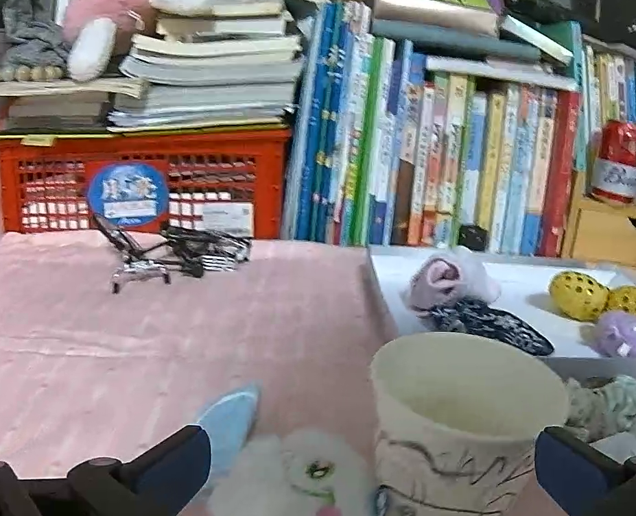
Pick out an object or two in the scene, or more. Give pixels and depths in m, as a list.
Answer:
- yellow spotted toy (603,297): 0.410 m
- white fluffy toy (303,501): 0.179 m
- pale pink pouch (444,279): 0.413 m
- pink cloth (57,347): 0.352 m
- dark flowered pouch (482,321): 0.363 m
- white tray (523,279): 0.525 m

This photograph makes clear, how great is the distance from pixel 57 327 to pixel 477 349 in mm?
330

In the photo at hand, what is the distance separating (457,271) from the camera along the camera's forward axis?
408 mm

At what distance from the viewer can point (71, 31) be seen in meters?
0.53

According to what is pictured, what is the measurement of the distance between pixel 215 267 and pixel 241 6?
12.12 inches

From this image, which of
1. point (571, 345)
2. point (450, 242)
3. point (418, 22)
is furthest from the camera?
point (450, 242)

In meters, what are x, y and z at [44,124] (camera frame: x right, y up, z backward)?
(-0.338, 0.169, -0.553)

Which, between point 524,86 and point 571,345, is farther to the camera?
point 524,86

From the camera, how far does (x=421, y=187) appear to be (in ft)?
2.11

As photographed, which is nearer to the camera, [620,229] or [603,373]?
[603,373]

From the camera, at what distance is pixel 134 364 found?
13.40 inches

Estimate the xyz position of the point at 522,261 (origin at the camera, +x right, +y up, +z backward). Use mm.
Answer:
(220, -1, -525)

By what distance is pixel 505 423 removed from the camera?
19.3 centimetres

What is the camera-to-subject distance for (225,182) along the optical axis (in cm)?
58.4

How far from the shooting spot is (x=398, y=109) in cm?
60.5

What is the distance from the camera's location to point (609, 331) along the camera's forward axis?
14.17 inches

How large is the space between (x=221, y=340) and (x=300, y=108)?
0.32m

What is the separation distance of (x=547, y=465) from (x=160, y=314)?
36.2 centimetres
